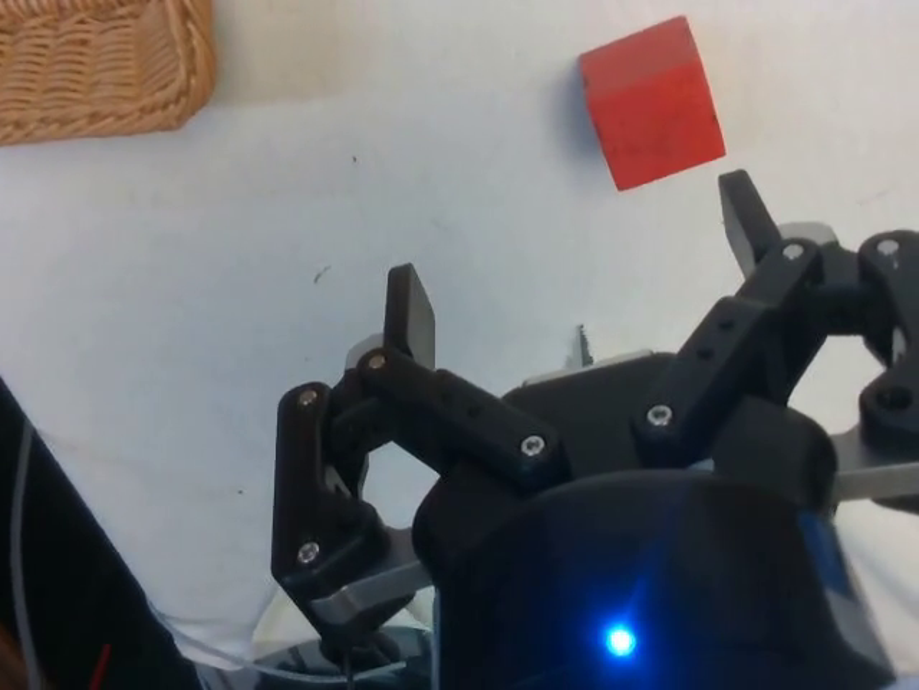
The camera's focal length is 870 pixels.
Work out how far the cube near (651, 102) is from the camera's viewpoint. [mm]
about 371 mm
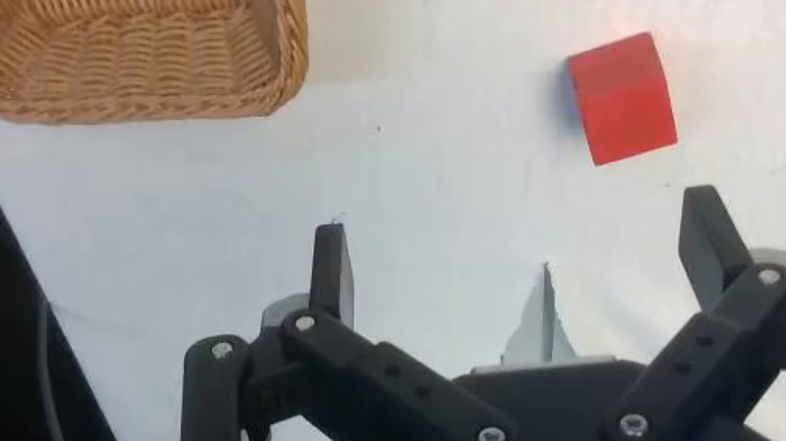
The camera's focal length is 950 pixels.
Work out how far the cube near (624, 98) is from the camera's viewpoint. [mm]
about 536 mm
